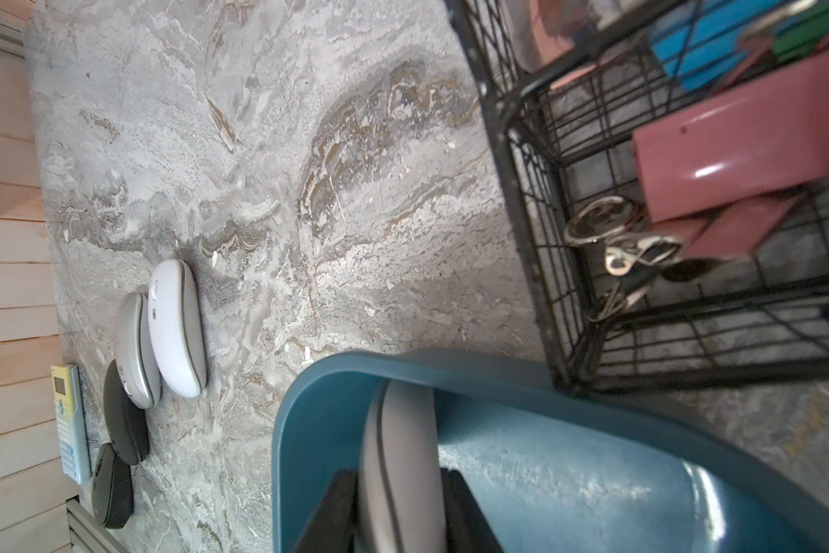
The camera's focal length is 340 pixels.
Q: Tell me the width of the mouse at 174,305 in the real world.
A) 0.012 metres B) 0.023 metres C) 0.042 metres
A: C
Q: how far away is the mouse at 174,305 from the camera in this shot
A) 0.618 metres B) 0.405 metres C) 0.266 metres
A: C
